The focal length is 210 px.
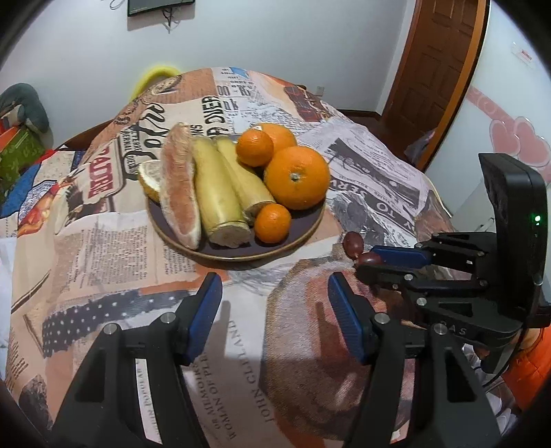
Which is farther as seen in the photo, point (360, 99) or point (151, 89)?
point (360, 99)

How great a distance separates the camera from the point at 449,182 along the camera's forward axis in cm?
98.1

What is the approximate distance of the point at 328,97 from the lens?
163.9 centimetres

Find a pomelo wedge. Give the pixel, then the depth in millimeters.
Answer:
(181, 185), 155 millimeters

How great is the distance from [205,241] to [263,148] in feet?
0.319

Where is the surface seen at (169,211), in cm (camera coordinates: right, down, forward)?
(-8.8, -0.9, 16.0)

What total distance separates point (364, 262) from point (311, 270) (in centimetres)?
4.6

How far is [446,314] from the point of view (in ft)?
0.277

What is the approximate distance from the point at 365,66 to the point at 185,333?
2.219 meters

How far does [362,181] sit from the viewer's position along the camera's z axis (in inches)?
10.31

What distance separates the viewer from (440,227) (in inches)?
9.90

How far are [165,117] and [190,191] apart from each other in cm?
31.6

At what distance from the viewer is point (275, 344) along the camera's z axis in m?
0.129

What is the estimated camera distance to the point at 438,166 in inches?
40.33

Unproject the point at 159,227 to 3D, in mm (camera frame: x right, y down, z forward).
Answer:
(-104, 5, 169)

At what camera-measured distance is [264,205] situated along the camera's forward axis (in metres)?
0.185

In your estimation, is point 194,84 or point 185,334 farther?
point 194,84

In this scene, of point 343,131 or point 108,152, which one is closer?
point 108,152
